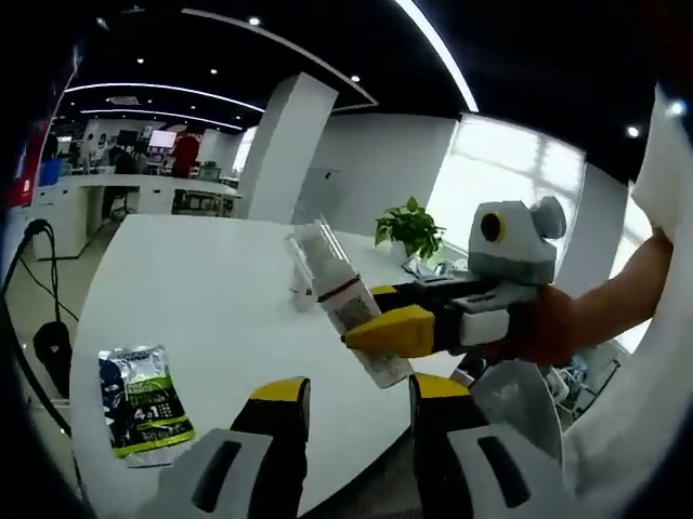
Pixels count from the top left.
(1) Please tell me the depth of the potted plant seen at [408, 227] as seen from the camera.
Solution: 1.153 meters
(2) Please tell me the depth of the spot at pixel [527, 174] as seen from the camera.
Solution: 1.778 meters
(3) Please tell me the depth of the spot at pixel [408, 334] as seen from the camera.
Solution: 0.109 meters
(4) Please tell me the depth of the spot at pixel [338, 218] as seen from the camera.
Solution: 3.185 meters
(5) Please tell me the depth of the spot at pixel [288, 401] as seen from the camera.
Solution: 0.081 meters
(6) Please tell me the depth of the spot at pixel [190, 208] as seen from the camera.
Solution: 2.930 meters
